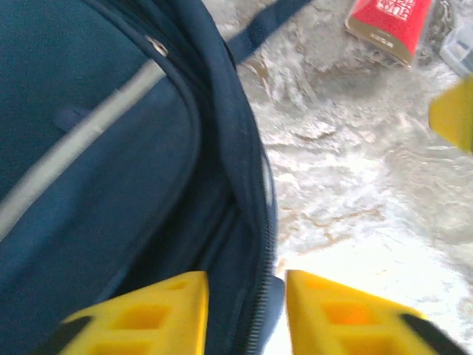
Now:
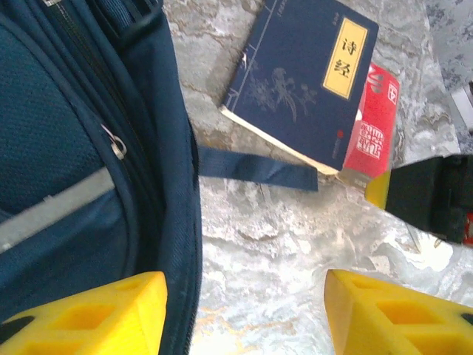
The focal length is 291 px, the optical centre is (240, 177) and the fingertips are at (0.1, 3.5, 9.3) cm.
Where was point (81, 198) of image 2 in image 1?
[142, 86]
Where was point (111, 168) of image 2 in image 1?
[158, 60]
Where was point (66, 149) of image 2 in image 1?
[119, 54]
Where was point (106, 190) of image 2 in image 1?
[160, 77]
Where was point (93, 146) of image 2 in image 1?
[139, 48]
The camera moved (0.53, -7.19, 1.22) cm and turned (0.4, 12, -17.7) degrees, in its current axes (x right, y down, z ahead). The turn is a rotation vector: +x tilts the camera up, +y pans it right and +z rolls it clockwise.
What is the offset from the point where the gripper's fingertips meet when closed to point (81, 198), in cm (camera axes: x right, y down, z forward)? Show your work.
Same point in image 1: (142, 86)
Lens distortion: small
Without the rotation = (142, 86) rotated by (-0.4, -12, 17.7) degrees = (106, 43)
Shift in y = 43 - 198 = -155 px
Pixels from centre = 43 - 177 = -134 px
Depth = (focal length · move down - pixels from centre · move ahead) / shift = (291 · (-7.19) - (-134) · 1.22) / (-155) = (-2092.29 - (-163.48)) / (-155) = -1928.81 / (-155) = 12.4 cm
Right of the camera = (x - centre x) · depth / focal length = (81 - 240) · 12.4 / 291 = -6.8 cm
Down from the camera = (y - centre y) · depth / focal length = (198 - 177) · 12.4 / 291 = 0.9 cm
Offset = (right, down, depth) - fingertips = (-6.8, 0.9, 12.4) - (0.1, 3.5, 9.3) = (-6.9, -2.6, 3.1) cm
Between the fingers? no
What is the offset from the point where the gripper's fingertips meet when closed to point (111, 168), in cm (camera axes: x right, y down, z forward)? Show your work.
Same point in image 1: (158, 60)
Lens distortion: small
Without the rotation = (158, 60) rotated by (-0.4, -12, 17.7) degrees = (132, 24)
Shift in y = 24 - 168 = -144 px
Pixels from centre = 24 - 177 = -153 px
Depth = (focal length · move down - pixels from centre · move ahead) / shift = (291 · (-7.19) - (-153) · 1.22) / (-144) = (-2092.29 - (-186.66)) / (-144) = -1905.63 / (-144) = 13.2 cm
Right of the camera = (x - centre x) · depth / focal length = (111 - 240) · 13.2 / 291 = -5.9 cm
Down from the camera = (y - centre y) · depth / focal length = (168 - 177) · 13.2 / 291 = -0.4 cm
Offset = (right, down, depth) - fingertips = (-5.9, -0.4, 13.2) - (0.1, 3.5, 9.3) = (-6.0, -3.9, 3.9) cm
Between the fingers? no
